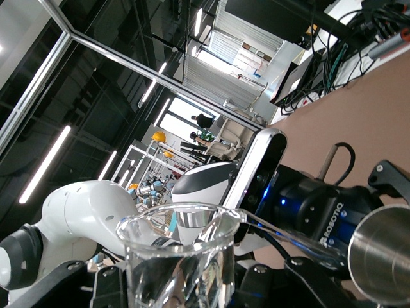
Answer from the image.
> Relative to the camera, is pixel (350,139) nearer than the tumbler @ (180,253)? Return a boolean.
False
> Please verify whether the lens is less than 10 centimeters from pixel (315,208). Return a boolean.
False
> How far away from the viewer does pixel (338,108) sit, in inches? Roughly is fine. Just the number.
27
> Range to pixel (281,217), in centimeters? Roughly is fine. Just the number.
21
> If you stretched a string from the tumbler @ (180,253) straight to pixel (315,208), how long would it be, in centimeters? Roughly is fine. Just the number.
14
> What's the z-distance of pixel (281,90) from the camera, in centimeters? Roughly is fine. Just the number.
125
